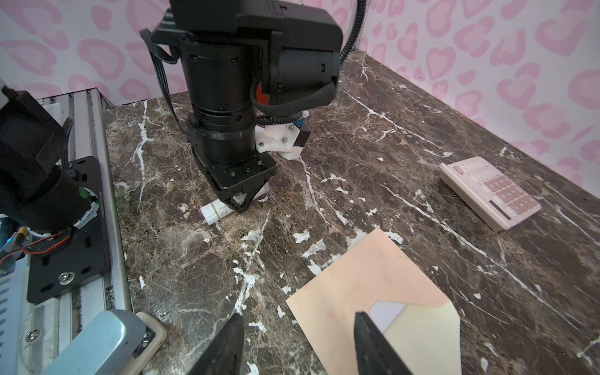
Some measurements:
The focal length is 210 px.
> If a grasp were aimed at the exact centre of this view, on which side of the gripper would the calculator be, right or left?
right
> If this photo were flipped top-to-bottom, on which side would the calculator appear, left or right?
right
